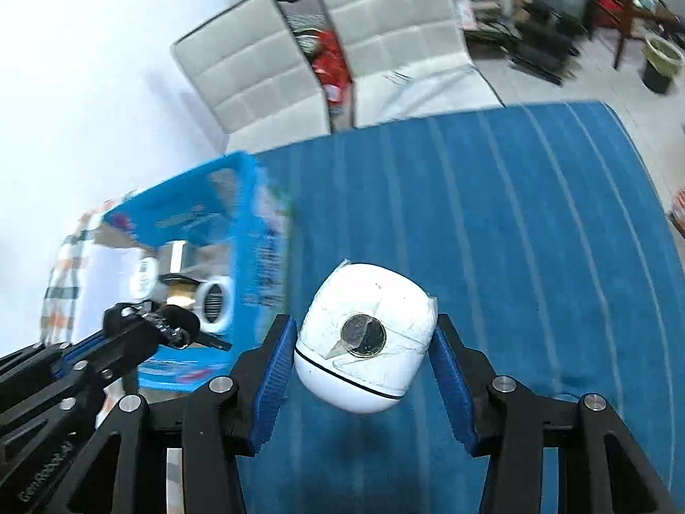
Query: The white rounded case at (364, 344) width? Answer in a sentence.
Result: The width of the white rounded case at (364, 344) is 4.4 cm.
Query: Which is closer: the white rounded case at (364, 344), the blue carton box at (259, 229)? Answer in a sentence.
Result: In the depth comparison of the white rounded case at (364, 344) and the blue carton box at (259, 229), the closer one is the white rounded case.
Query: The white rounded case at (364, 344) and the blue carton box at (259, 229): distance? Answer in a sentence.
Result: As the crow flies, the white rounded case at (364, 344) to the blue carton box at (259, 229) is 23.6 cm.
